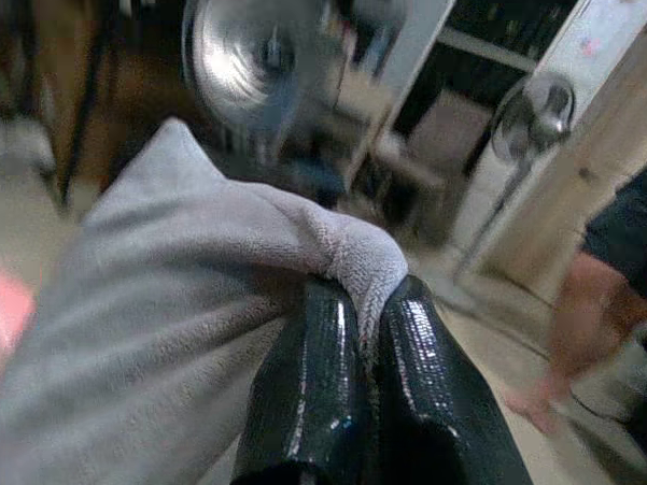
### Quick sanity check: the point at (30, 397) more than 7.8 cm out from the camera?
Yes

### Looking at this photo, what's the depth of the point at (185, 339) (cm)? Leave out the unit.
10.6

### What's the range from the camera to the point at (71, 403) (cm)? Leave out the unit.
11.2

